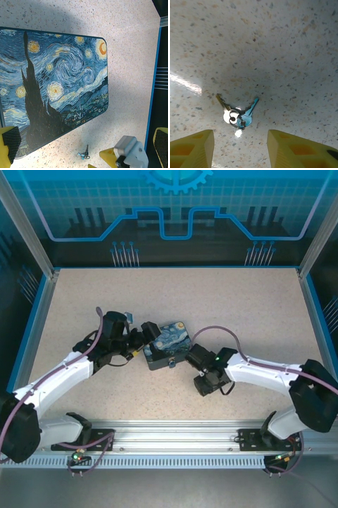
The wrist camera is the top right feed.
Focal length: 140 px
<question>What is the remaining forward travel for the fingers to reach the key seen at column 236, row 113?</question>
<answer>28 millimeters</answer>
